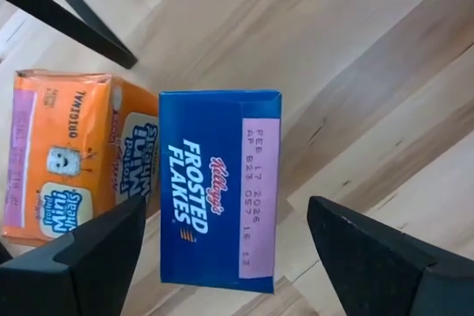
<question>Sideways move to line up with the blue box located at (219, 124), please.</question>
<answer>left by 0.5 cm</answer>
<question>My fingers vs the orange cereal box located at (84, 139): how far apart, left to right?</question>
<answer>left by 5.4 cm</answer>
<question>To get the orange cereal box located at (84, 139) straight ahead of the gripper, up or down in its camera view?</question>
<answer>up</answer>
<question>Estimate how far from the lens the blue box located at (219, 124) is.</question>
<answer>9.5 cm</answer>
